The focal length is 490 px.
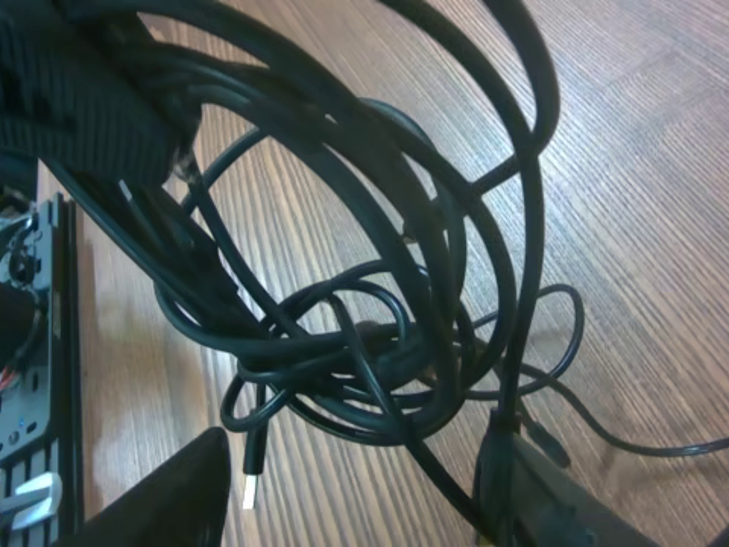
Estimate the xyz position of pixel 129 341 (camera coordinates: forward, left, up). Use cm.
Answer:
(36.7, 17.6, -5.1)

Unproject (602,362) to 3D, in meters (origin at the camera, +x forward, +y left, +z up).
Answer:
(0.223, -0.108, -0.040)

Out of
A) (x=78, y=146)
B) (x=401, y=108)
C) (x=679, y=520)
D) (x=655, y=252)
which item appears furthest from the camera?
(x=401, y=108)

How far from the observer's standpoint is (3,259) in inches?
16.64

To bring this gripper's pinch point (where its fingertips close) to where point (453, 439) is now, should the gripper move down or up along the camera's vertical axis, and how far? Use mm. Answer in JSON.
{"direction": "down", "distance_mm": 46}

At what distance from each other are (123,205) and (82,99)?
2.8cm

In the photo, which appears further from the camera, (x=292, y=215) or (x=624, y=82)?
(x=292, y=215)

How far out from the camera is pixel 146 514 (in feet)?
0.20

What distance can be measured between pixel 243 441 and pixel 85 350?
181 millimetres

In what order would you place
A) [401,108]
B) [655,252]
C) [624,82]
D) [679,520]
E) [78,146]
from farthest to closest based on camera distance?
[401,108] > [624,82] > [655,252] > [679,520] > [78,146]

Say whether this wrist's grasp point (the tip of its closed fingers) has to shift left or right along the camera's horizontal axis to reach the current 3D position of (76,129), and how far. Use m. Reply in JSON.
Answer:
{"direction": "left", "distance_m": 0.044}

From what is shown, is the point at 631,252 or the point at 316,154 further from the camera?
the point at 631,252

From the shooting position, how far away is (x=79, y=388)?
36.9 centimetres

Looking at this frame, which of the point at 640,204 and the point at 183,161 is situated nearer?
the point at 183,161

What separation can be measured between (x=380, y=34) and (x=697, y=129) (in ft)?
0.76

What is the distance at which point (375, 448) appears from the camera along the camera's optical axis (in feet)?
0.83

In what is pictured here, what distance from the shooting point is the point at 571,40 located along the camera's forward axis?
0.982 feet

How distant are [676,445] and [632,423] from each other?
17mm

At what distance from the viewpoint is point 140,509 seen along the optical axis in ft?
0.20

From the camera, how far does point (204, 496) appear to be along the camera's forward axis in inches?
3.08

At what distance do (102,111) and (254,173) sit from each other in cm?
31.2

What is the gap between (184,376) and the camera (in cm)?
33.0

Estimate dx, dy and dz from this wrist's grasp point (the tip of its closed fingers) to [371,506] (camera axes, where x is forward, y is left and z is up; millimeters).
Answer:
(148, -4, -81)

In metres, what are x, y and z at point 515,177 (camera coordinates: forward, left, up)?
(0.278, -0.085, 0.055)

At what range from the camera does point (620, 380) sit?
0.713ft

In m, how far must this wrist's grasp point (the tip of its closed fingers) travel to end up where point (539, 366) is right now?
0.16

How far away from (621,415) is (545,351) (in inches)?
1.63
